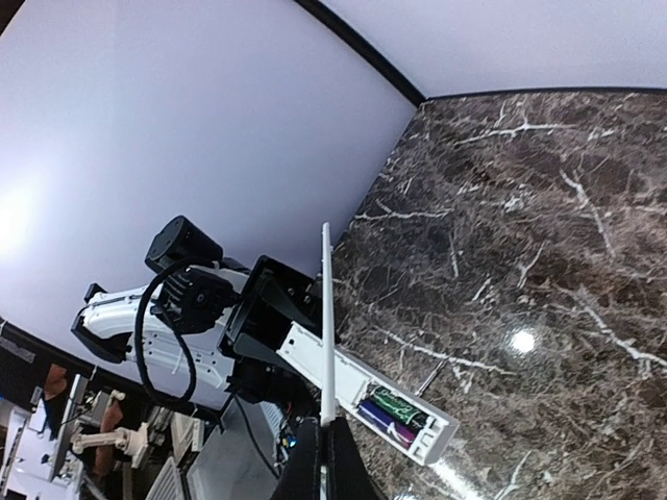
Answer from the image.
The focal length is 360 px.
Q1. Estimate, in the real 3D scene, the distance from the spot at pixel (260, 357) to the spot at pixel (544, 349).
A1. 12.8 inches

Q2. Estimate, in the real 3D scene, the distance from the spot at pixel (187, 484) to the spot at pixel (547, 470).
A2. 37.8 inches

Q3. Estimate, in the real 3D scene, the distance from the spot at pixel (286, 321) to the spot at pixel (571, 42).
A3. 23.2 inches

Q4. Say the depth of the spot at pixel (571, 42).
A4. 15.9 inches

